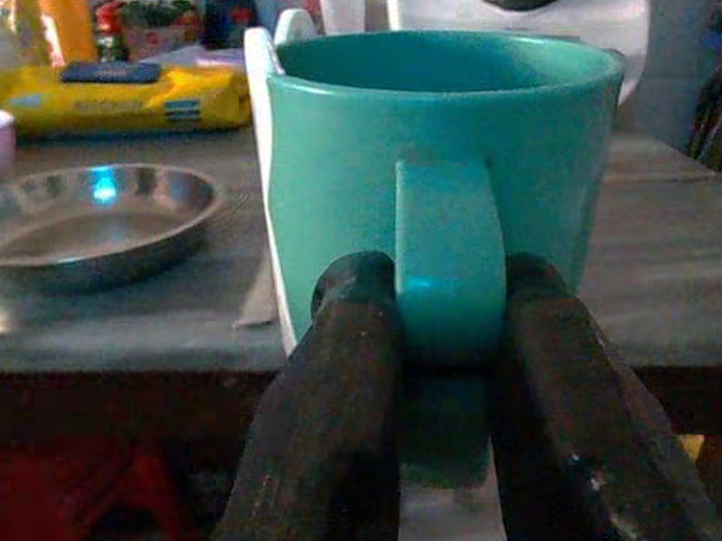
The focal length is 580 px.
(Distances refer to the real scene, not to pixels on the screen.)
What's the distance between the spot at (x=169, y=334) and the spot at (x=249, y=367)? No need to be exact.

43 millimeters

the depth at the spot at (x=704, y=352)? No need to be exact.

282 millimeters

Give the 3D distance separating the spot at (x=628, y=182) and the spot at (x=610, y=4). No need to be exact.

271 millimeters

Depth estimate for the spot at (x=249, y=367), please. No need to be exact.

285 millimeters

